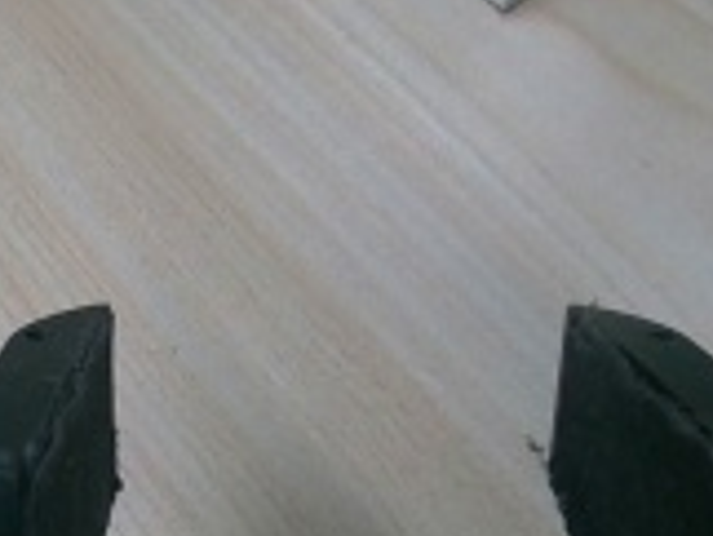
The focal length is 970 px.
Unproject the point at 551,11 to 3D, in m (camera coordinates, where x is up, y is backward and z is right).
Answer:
(0.045, -0.177, 0.034)

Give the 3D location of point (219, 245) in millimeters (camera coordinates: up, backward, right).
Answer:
(4, -159, -23)

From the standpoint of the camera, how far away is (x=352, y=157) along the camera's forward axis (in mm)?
165

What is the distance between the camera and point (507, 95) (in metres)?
0.17

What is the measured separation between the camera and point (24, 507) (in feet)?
0.22

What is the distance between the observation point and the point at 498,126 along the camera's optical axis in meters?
0.17

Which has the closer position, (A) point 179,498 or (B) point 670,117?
(A) point 179,498

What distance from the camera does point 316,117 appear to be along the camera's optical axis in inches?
6.66

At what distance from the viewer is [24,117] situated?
17.2 cm

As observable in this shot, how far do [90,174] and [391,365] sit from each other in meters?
0.06

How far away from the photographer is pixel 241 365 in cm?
14.9

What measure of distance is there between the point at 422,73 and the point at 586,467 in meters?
0.10

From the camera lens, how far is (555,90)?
0.17 m

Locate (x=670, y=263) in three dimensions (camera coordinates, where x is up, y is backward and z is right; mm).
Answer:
(0, -154, 48)

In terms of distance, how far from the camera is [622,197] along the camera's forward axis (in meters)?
0.16

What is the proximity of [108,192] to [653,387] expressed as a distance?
0.354ft

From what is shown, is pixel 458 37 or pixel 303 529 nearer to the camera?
pixel 303 529

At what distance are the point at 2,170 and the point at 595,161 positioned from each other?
0.10 metres

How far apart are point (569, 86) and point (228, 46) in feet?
0.20

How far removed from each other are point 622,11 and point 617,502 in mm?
113
